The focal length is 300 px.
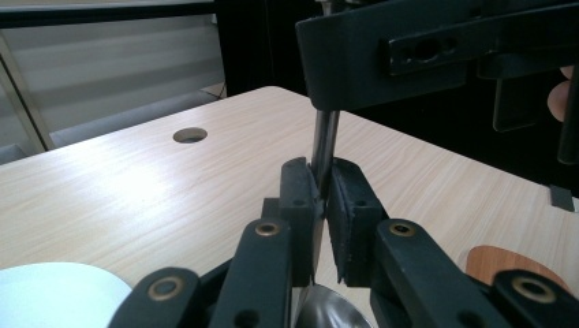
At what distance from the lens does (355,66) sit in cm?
6.0

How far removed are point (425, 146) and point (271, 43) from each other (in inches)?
41.59

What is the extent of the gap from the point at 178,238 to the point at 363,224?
23.5cm

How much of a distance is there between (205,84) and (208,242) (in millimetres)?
1576

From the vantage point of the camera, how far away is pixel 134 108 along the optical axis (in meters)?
1.430

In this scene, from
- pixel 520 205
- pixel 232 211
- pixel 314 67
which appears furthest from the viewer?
pixel 520 205

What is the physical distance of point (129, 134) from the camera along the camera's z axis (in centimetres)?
42.7

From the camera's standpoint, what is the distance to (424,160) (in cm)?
39.9

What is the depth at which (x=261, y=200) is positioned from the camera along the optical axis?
0.319m

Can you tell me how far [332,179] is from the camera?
0.095 m

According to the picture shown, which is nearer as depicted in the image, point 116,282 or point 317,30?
point 317,30

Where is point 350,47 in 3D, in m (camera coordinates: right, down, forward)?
(0.013, -0.024, 0.062)

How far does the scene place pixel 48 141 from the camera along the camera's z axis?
47.46 inches

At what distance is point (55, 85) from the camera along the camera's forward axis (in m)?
1.154

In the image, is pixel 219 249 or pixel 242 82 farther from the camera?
pixel 242 82

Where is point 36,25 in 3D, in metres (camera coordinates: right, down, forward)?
(-0.649, -0.356, 0.755)

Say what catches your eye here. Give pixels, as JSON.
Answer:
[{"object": "bowl", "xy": [327, 310]}]

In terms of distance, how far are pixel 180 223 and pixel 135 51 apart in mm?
1329
